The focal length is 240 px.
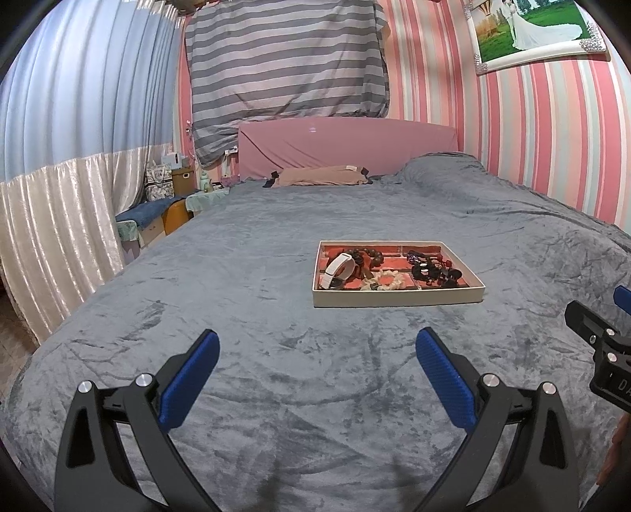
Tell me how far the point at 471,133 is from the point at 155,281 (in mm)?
2364

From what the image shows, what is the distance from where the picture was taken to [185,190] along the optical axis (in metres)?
1.993

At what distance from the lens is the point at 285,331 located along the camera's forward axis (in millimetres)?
365

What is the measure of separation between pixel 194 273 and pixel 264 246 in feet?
0.704

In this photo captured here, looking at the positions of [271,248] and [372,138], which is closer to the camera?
[271,248]

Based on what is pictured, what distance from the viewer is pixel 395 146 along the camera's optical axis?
185.6 centimetres

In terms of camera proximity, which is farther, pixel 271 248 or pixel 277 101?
pixel 277 101

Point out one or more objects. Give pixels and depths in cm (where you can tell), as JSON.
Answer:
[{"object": "striped wall", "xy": [552, 138]}, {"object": "tan pillow", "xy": [320, 176], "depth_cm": 179.2}, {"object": "pink headboard", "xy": [347, 148], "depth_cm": 188.8}, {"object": "cream scrunchie", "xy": [389, 281]}, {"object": "grey velvet cover", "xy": [256, 315], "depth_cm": 40.0}, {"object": "white band", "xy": [338, 269]}]

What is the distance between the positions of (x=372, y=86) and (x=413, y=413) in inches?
86.90

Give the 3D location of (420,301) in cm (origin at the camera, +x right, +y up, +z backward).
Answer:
(18.4, -7.6, -39.8)

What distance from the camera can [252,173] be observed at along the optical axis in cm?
197.5

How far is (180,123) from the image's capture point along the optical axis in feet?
6.090

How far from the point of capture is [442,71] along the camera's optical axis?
5.244 ft

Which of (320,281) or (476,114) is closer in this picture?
(320,281)

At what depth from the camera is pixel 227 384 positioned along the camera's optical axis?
26.6cm

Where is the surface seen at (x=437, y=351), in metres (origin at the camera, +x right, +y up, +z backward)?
(0.048, -0.037, -0.083)

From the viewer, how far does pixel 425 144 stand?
183.2 cm

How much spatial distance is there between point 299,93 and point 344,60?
0.509 metres
